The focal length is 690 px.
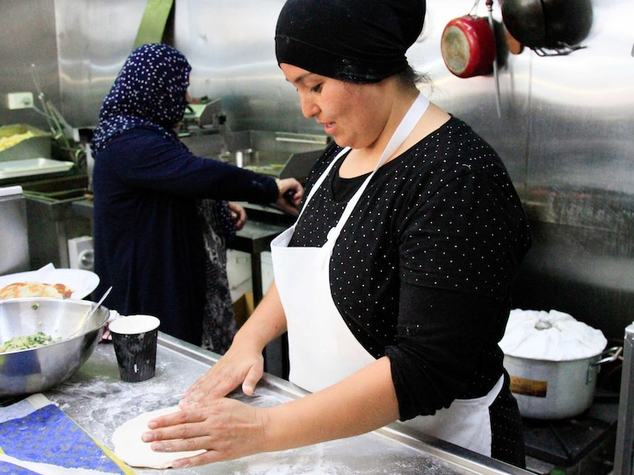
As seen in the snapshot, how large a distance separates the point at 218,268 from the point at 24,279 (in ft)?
2.94

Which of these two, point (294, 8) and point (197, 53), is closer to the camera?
point (294, 8)

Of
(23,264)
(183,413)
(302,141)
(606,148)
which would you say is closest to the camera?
(183,413)

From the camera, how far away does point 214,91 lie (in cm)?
416

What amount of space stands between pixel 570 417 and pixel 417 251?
1.57 metres

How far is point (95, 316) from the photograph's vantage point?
59.1 inches

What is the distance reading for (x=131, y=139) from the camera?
2.39 m

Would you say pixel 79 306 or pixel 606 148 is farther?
pixel 606 148

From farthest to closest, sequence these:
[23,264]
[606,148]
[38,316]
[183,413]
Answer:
[606,148]
[23,264]
[38,316]
[183,413]

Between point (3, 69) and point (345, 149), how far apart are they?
4.20m

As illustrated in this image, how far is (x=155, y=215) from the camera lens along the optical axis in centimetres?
249

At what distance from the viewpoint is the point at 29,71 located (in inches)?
197

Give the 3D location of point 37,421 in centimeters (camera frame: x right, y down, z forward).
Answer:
(-51, 34, 125)

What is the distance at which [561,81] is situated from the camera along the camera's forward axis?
268 cm

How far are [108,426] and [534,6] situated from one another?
6.69 feet

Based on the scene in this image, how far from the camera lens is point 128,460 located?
3.69 ft

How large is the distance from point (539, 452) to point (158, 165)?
5.17 feet

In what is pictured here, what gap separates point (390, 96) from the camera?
1.23m

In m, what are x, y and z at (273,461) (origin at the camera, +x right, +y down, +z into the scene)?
(-0.07, 0.37, 1.14)

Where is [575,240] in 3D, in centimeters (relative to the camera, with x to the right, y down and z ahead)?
(103, 1, 277)

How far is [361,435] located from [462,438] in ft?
0.73

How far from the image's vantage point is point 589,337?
2376 millimetres
